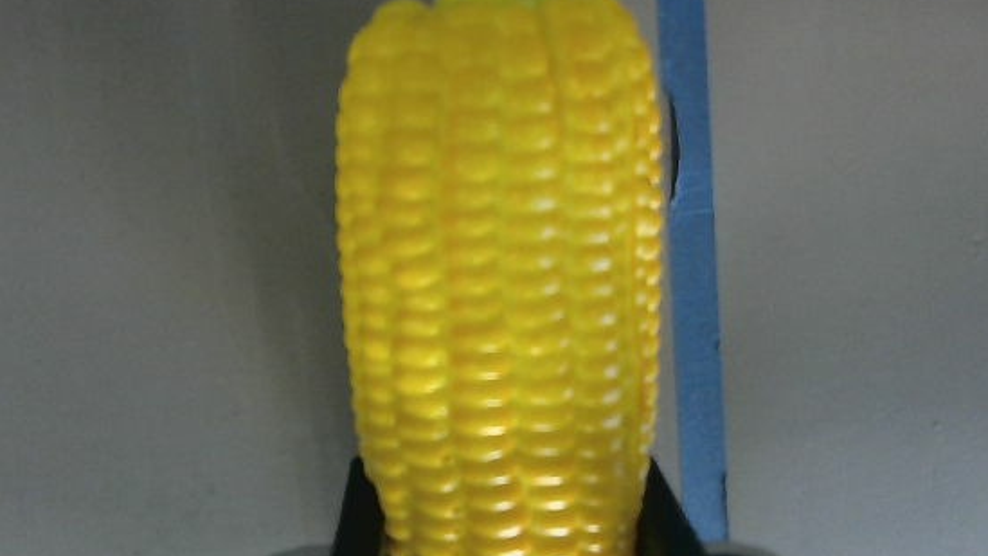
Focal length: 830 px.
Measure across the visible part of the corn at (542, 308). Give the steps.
True size ≈ 4.8 cm
Edge pixels: (344, 308), (657, 308)
Size in the image = 657 - 344 = 313 px
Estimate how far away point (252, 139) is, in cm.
15.2
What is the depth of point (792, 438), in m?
0.174
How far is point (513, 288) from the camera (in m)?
0.118
